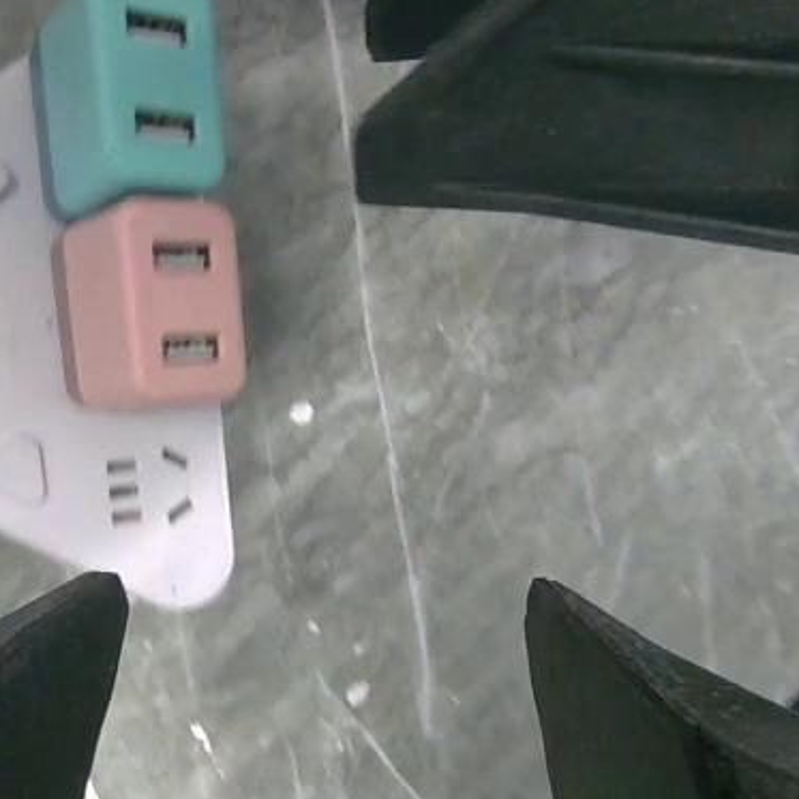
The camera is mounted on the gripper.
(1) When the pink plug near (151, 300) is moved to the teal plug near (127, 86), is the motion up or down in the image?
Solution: up
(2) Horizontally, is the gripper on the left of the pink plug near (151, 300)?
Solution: No.
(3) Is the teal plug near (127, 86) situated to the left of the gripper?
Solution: Yes.
